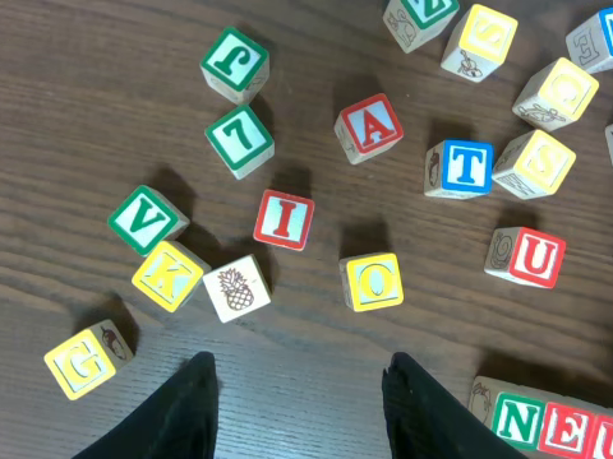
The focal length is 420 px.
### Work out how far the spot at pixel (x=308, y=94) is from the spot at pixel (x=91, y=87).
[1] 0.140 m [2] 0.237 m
[1]

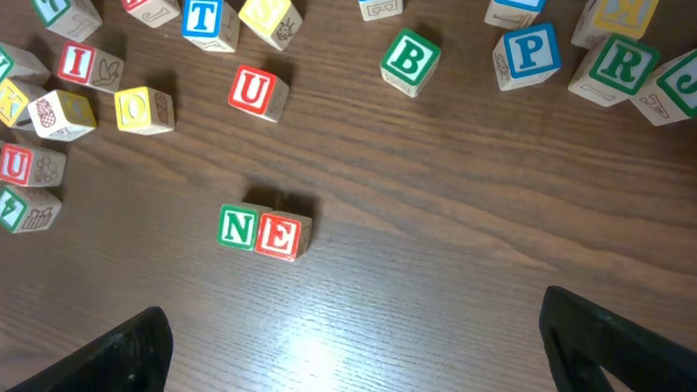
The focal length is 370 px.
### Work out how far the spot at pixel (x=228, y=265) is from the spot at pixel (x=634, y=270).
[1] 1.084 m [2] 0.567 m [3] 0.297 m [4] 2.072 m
[3]

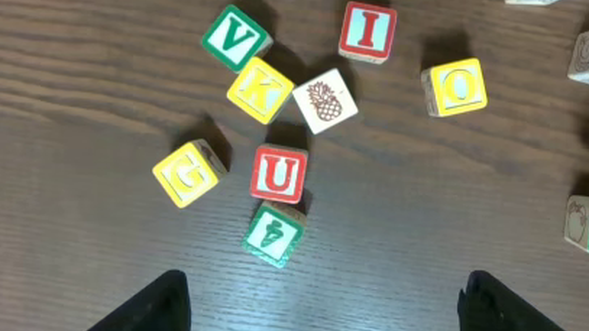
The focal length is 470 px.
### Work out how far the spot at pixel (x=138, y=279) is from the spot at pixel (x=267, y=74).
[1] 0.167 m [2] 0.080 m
[1]

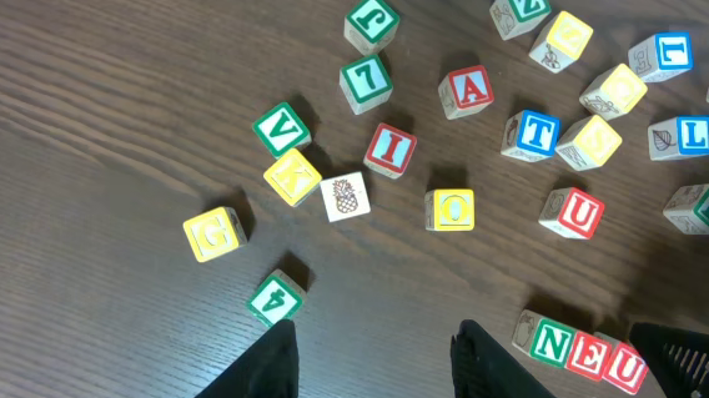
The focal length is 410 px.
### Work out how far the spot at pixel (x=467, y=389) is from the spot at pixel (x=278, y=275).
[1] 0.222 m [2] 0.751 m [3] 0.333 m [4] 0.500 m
[1]

